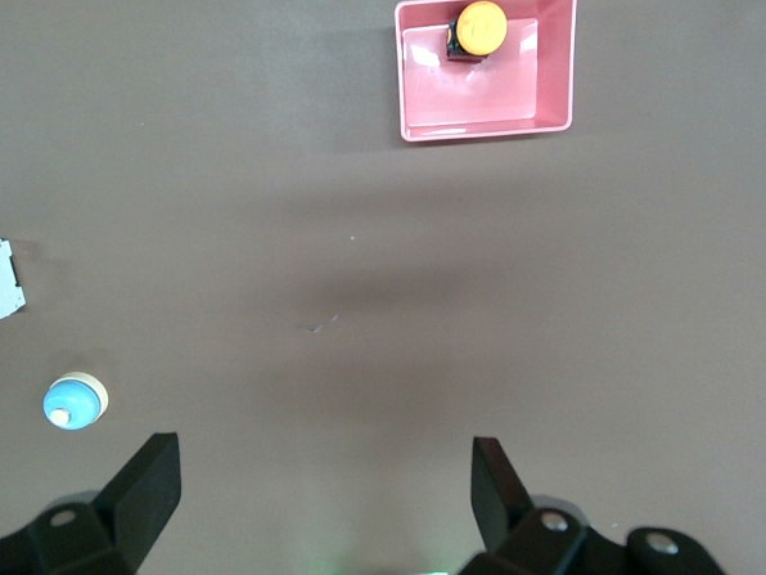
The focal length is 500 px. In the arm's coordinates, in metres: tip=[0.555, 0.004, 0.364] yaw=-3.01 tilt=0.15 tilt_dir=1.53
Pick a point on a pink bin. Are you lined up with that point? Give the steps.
Pink bin: pixel (518, 91)
Going straight down, the gripper lands at: (357, 232)
Error right in the picture ≈ 0.157 m
Error up in the picture ≈ 0.137 m
Picture right, in the arm's axes = (cos(yaw), sin(yaw)) = (cos(-3.01), sin(-3.01)) = (-0.991, -0.131)
Picture up, in the arm's axes = (-sin(yaw), cos(yaw)) = (0.131, -0.991)
Move = error right × picture right + error up × picture up = 0.157 × (-0.991, -0.131) + 0.137 × (0.131, -0.991) = (-0.138, -0.156) m
Goal = tip + move = (0.555, 0.004) + (-0.138, -0.156) = (0.417, -0.152) m
Distance to move = √((-0.138)² + (-0.156)²) = 0.208 m
Lined up (within 0.02 m)? 0.208 ≥ 0.02, so no
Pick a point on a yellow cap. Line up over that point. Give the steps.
Yellow cap: pixel (481, 25)
Going straight down, the gripper lands at: (357, 232)
Error right in the picture ≈ 0.102 m
Error up in the picture ≈ 0.181 m
Picture right, in the arm's axes = (cos(yaw), sin(yaw)) = (cos(-3.01), sin(-3.01)) = (-0.991, -0.131)
Picture up, in the arm's axes = (-sin(yaw), cos(yaw)) = (0.131, -0.991)
Move = error right × picture right + error up × picture up = 0.102 × (-0.991, -0.131) + 0.181 × (0.131, -0.991) = (-0.077, -0.193) m
Goal = tip + move = (0.555, 0.004) + (-0.077, -0.193) = (0.478, -0.189) m
Distance to move = √((-0.077)² + (-0.193)²) = 0.208 m
Lined up before moving (within 0.02 m)? 0.208 ≥ 0.02, so no
